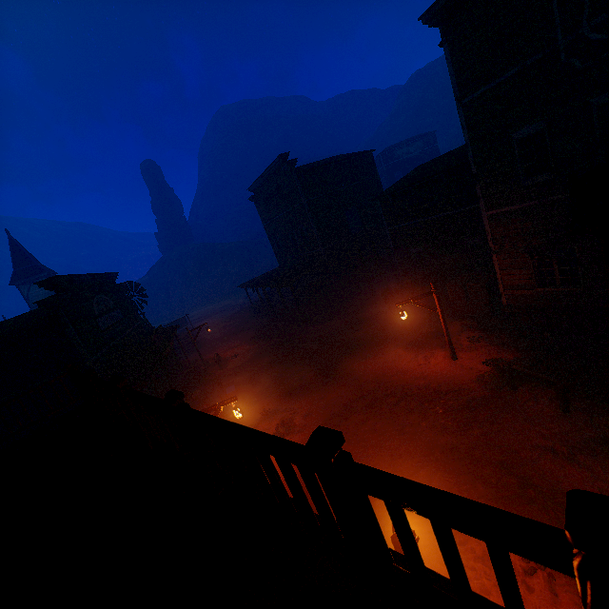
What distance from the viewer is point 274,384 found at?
16.2m

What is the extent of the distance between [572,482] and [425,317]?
442 inches

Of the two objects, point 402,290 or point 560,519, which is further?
point 402,290

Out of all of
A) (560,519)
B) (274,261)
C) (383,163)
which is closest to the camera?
(560,519)

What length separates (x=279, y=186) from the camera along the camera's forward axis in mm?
26438

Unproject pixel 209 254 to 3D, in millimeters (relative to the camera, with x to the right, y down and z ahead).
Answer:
(-22504, -11874, 72375)

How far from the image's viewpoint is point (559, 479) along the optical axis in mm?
6660

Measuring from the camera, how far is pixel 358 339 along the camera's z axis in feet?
58.6

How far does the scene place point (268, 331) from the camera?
26562 millimetres

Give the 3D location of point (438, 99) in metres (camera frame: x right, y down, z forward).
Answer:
(33.64, -51.60, 76.62)

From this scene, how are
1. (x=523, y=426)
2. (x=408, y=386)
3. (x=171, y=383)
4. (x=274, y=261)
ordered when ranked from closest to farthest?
(x=523, y=426)
(x=408, y=386)
(x=171, y=383)
(x=274, y=261)

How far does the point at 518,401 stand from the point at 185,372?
1865 cm

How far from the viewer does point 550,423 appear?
800 centimetres

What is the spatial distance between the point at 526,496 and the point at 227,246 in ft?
227

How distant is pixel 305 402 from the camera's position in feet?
44.2

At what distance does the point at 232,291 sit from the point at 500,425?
194 ft

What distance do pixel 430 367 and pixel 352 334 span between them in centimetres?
682

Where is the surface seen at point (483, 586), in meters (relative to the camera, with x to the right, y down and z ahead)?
(3.21, 5.05, 5.45)

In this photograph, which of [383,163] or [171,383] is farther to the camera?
[383,163]

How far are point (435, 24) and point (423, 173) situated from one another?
7.31m

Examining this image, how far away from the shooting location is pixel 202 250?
2918 inches

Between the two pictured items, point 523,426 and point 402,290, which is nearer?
point 523,426

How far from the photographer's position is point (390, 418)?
10.5 metres
